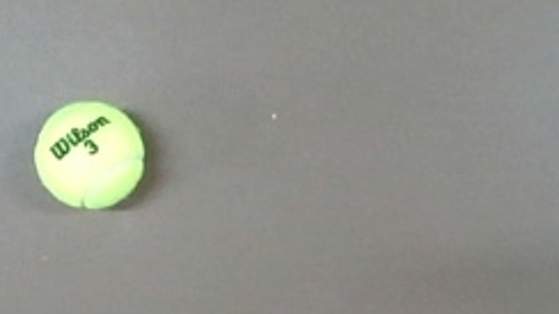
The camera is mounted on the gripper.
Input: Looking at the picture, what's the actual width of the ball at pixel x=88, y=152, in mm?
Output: Around 67 millimetres, I'd say.
